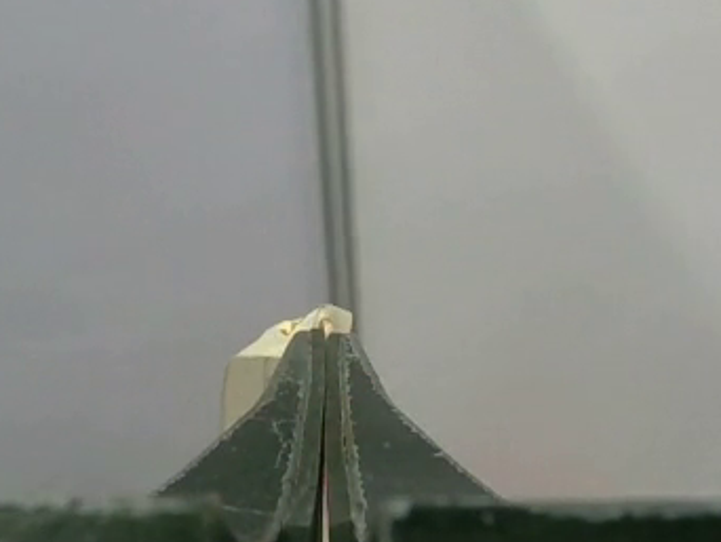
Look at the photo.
1. Find the distance between the spot at x=405, y=473 and the camera. Roughly is fine.
9 centimeters
2. the depth at the spot at x=308, y=169? Roughly is fine.
92 centimeters
3. distance from the spot at x=85, y=53 to the spot at x=498, y=420? Roughly is fine.
56 centimeters
4. How long would a straight line from the spot at x=308, y=169 to the spot at x=620, y=93 be? Roughly is fine.
37 centimeters
5. Depth reading at the spot at x=85, y=53? Roughly is fine.
70 centimeters
6. In terms of distance to the camera, which is greater: the spot at x=620, y=93 or the spot at x=173, y=249?
the spot at x=173, y=249
7. Has the spot at x=1, y=308 got more than 100 centimeters of space between it and the camera?
no
8. I'm checking: the spot at x=498, y=420 further than 48 centimeters from the camera?
yes
